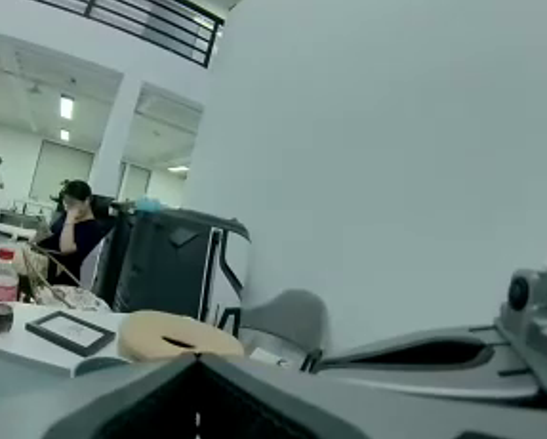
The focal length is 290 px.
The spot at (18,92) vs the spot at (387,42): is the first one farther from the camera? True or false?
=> True
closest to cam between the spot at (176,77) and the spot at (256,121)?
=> Should be the spot at (256,121).
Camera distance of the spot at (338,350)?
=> 4.4 feet or so.
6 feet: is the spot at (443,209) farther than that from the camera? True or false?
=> False
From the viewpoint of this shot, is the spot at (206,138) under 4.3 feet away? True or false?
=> False
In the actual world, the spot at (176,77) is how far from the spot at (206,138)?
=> approx 2.7 feet
